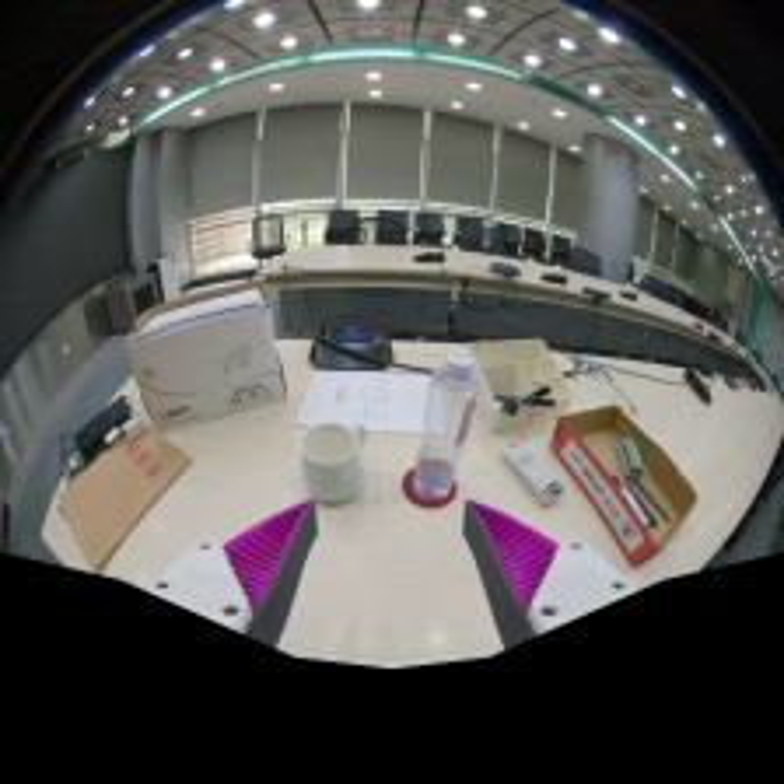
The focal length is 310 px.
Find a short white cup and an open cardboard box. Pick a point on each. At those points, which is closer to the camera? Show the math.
Short white cup: at (337, 463), depth ≈ 38.9 cm
Open cardboard box: at (624, 481), depth ≈ 47.4 cm
Compare the depths: 38.9 < 47.4
Closer: short white cup
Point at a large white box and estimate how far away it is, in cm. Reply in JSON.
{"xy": [208, 358], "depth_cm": 50.1}
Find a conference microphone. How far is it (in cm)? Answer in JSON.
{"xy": [351, 348], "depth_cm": 76.5}
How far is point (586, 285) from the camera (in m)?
2.067
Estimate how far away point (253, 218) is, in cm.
385.6
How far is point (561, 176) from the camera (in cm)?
439.0
